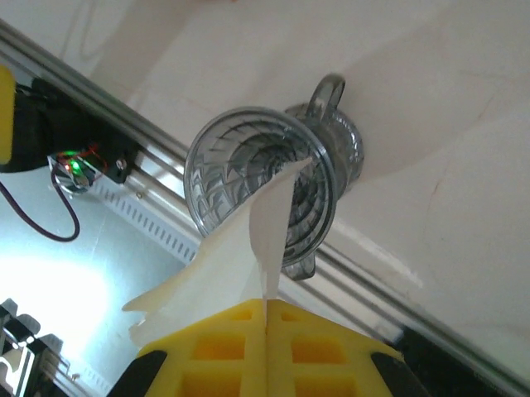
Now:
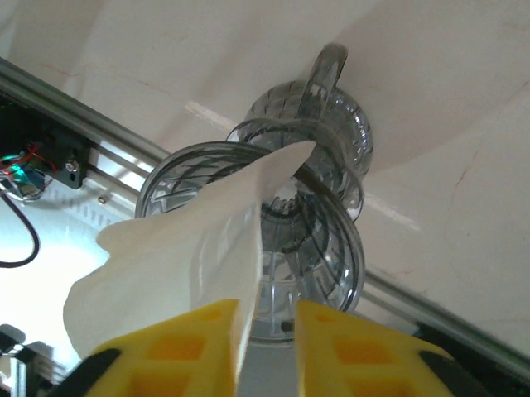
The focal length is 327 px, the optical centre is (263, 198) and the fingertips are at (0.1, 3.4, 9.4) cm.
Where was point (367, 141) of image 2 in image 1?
[358, 153]
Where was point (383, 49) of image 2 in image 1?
[374, 83]
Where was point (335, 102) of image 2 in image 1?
[335, 119]
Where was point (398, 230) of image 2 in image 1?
[384, 233]
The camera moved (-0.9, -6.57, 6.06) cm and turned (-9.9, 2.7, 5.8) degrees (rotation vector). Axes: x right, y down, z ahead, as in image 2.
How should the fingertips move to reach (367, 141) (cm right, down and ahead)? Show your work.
In image 1: (358, 153)
Lens distortion: small
Without the rotation = (358, 153) rotated by (9.9, -2.7, -5.8) degrees = (337, 85)
Parallax in y = 85 - 141 = -56 px
Pixels from centre = 85 - 198 = -113 px
Depth = (focal length * move down - pixels from centre * move ahead) / parallax = (327 * (-6.57) - (-113) * 6.06) / (-56) = (-2148.39 - (-684.78)) / (-56) = -1463.61 / (-56) = 26.1 cm
Right of the camera = (x - centre x) * depth / focal length = (367 - 263) * 26.1 / 327 = 8.3 cm
Down from the camera = (y - centre y) * depth / focal length = (141 - 198) * 26.1 / 327 = -4.5 cm
Offset = (right, down, depth) - fingertips = (8.3, -4.5, 26.1) - (0.1, 3.4, 9.4) = (8.2, -7.9, 16.7) cm
Between the fingers? no
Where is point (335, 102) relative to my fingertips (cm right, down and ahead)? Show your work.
In image 1: (335, 119)
Lens distortion: small
Without the rotation = (335, 119) rotated by (9.9, -2.7, -5.8) degrees = (311, 50)
Parallax in y = 50 - 102 = -52 px
Pixels from centre = 50 - 198 = -148 px
Depth = (focal length * move down - pixels from centre * move ahead) / parallax = (327 * (-6.57) - (-148) * 6.06) / (-52) = (-2148.39 - (-896.88)) / (-52) = -1251.51 / (-52) = 24.1 cm
Right of the camera = (x - centre x) * depth / focal length = (335 - 263) * 24.1 / 327 = 5.3 cm
Down from the camera = (y - centre y) * depth / focal length = (102 - 198) * 24.1 / 327 = -7.1 cm
Offset = (right, down, depth) - fingertips = (5.3, -7.1, 24.1) - (0.1, 3.4, 9.4) = (5.2, -10.5, 14.7) cm
Between the fingers? no
